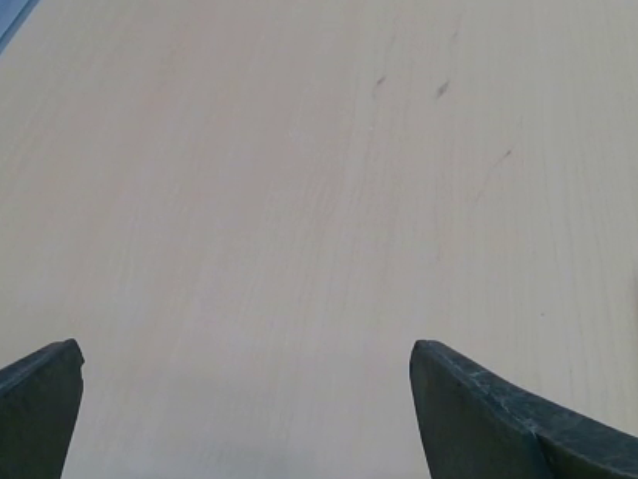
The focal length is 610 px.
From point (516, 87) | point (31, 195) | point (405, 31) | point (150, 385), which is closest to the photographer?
point (150, 385)

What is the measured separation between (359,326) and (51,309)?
0.130 metres

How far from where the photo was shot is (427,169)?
30.3cm

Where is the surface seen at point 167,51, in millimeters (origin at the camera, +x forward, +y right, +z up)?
(349, -87, 107)

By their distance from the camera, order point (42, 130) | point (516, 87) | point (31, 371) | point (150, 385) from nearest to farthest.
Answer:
point (31, 371) → point (150, 385) → point (42, 130) → point (516, 87)

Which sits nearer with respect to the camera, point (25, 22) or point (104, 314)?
point (104, 314)

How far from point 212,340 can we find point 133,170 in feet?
0.338

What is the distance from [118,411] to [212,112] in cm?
16.7

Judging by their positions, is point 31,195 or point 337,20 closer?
point 31,195

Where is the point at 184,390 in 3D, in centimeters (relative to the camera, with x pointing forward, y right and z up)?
(22.9, -5.2, -5.9)

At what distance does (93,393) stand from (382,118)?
19.7 cm

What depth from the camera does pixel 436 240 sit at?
27.7 centimetres

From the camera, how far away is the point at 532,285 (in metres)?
0.266

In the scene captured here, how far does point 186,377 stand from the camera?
23.2cm

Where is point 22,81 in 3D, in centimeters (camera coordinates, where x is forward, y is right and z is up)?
(33.0, -16.5, 8.8)

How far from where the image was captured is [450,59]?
35.4cm

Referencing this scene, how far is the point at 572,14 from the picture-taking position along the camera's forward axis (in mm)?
383

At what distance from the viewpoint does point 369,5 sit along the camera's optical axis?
382 mm

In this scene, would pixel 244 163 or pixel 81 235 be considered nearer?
pixel 81 235

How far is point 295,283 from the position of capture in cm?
26.0

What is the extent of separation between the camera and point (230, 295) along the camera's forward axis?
10.04 inches

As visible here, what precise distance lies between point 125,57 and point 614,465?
0.334 m

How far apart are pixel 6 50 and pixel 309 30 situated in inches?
6.96
